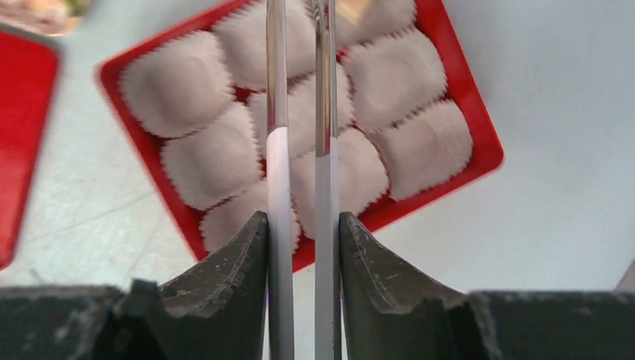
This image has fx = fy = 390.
<question>How far would I have to move to get from point (322, 180) to point (355, 128) in a straight line, in inches?</question>
<answer>8.2</answer>
<question>distance from camera to point (322, 180), in inches?</question>
<answer>5.3</answer>
<question>Tell me the distance between point (101, 145) and point (539, 85). [inches]</question>
<answer>15.6</answer>
<question>Distance of point (539, 85) from the lens, in inches?</question>
<answer>14.3</answer>
<question>What depth would a depth sensor at the camera report for point (199, 53), in inches?</question>
<answer>12.4</answer>
